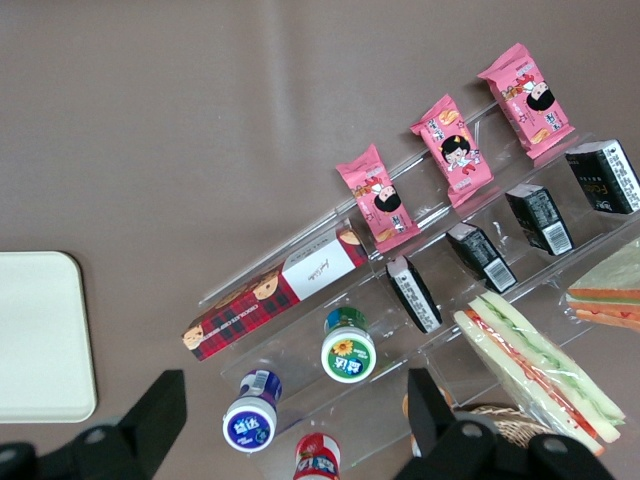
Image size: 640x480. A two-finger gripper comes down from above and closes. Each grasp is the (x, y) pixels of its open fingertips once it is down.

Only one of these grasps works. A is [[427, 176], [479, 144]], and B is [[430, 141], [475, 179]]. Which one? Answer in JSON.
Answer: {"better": "A", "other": "too_narrow"}

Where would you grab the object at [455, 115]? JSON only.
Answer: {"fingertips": [[417, 171], [482, 137]]}

